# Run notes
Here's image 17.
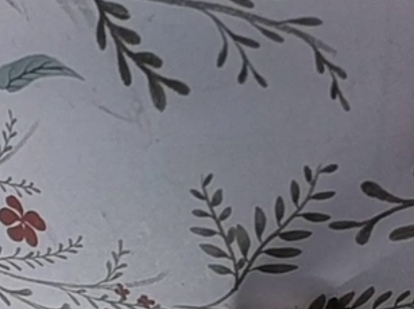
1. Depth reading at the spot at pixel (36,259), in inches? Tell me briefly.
4.5 in.
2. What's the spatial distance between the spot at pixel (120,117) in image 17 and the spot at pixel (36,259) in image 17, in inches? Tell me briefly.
Estimated: 1.9 in.
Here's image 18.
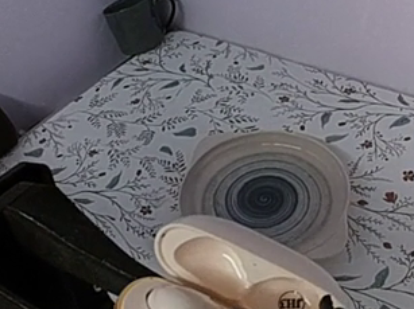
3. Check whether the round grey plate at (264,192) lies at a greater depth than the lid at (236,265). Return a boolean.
true
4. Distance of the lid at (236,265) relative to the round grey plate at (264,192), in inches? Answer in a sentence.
The distance is about 15.6 in.
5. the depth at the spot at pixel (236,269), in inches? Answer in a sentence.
The camera is 4.4 in from the spot at pixel (236,269).
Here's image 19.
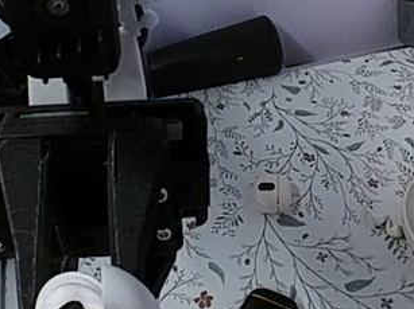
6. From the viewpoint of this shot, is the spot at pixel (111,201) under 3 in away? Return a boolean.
false
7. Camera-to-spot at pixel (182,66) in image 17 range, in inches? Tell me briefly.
About 3.5 in.
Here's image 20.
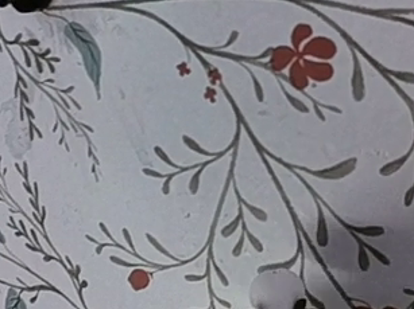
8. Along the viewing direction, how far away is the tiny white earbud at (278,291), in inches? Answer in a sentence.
The tiny white earbud at (278,291) sits about 3.7 in away.
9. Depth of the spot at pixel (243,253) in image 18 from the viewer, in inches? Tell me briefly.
4.3 in, roughly.
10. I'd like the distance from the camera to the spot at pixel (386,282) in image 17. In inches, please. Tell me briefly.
Around 3.6 in.
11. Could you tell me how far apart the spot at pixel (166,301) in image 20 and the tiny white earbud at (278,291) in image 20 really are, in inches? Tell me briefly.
Around 2.4 in, point to point.
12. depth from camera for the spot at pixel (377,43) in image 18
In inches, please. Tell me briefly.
Around 22.6 in.
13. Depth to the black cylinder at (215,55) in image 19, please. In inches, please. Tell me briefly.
27.0 in from the camera.
